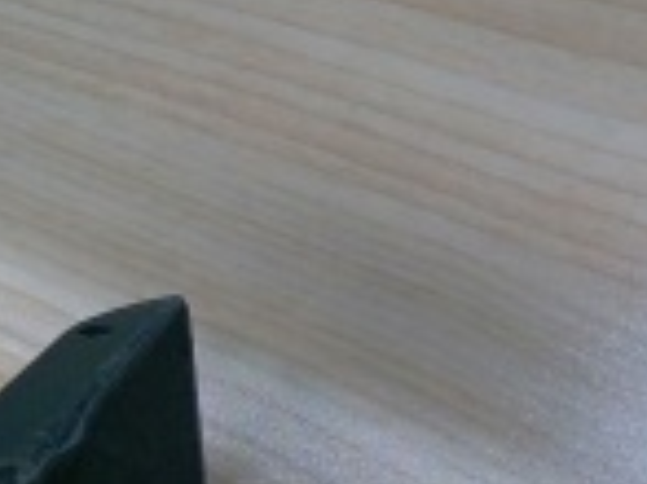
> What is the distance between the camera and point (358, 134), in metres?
Its depth is about 0.130 meters.
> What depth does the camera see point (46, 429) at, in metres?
The depth is 0.068 meters.
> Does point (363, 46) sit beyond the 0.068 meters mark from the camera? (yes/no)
yes
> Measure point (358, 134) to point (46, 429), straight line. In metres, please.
They're about 0.072 meters apart.
